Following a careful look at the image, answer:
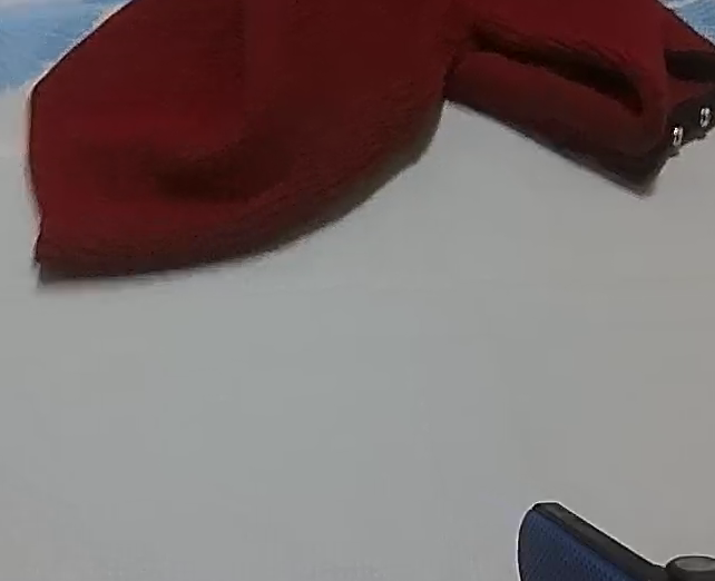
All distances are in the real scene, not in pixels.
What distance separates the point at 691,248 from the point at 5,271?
39.1cm

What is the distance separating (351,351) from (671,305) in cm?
17.9

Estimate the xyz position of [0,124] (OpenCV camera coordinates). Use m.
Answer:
(-0.239, -0.115, 0.517)

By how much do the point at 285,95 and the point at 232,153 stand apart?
47 mm

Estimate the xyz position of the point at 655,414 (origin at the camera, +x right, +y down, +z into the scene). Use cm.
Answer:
(14.5, 5.8, 38.0)

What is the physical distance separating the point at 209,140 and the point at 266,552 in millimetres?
227

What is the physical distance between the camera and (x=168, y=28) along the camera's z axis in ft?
1.749

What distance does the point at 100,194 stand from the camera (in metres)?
0.445

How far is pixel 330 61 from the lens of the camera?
1.551 ft

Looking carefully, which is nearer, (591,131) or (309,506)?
(309,506)

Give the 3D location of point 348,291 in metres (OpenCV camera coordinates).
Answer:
(-0.005, 0.000, 0.425)

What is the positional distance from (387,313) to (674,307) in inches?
6.27

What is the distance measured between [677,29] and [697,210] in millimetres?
171

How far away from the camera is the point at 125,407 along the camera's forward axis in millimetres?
367

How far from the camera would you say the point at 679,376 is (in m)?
0.397

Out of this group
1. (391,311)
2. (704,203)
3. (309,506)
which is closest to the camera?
(309,506)

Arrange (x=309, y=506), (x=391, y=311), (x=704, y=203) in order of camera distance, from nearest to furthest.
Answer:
(x=309, y=506)
(x=391, y=311)
(x=704, y=203)

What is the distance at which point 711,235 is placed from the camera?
47.3 centimetres

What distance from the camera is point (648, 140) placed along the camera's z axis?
47.3 centimetres

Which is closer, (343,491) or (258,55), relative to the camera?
(343,491)

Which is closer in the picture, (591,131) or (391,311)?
(391,311)

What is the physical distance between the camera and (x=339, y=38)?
18.99 inches

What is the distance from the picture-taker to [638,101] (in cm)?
47.7
